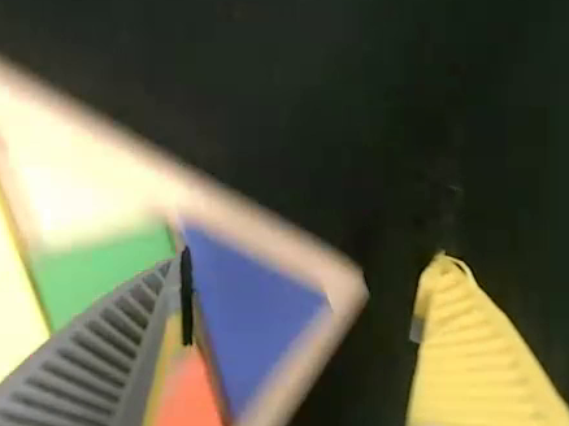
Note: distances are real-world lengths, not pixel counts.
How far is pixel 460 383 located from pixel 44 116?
0.331 feet

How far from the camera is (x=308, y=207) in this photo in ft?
0.523

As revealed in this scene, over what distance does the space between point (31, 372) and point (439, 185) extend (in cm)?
11.8

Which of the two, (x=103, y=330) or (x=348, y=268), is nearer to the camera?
(x=103, y=330)

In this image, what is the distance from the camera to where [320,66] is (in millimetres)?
148

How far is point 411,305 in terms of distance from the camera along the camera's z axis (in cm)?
17.9

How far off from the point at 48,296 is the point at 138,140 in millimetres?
45

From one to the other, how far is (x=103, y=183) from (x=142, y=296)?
39mm

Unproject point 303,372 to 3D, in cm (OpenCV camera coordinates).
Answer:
(0.5, 4.5, 17.1)

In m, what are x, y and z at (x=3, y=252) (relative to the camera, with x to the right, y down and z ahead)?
(-0.068, 0.010, 0.138)

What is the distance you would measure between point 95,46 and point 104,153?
0.025 meters

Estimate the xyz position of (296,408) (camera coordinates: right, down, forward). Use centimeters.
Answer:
(0.3, 5.8, 18.0)

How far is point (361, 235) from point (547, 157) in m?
0.058

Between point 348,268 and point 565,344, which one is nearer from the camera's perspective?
point 348,268

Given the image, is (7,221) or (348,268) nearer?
(7,221)

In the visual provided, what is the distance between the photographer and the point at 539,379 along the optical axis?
93 millimetres

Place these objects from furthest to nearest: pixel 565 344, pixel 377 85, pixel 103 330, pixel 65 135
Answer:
1. pixel 565 344
2. pixel 377 85
3. pixel 65 135
4. pixel 103 330

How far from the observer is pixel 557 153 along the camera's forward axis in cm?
17.6

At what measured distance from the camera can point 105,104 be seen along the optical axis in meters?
0.136

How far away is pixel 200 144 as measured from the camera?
146mm

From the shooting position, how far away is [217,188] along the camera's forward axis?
15.1 centimetres

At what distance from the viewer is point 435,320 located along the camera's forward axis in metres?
0.108

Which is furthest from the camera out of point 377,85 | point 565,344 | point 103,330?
point 565,344
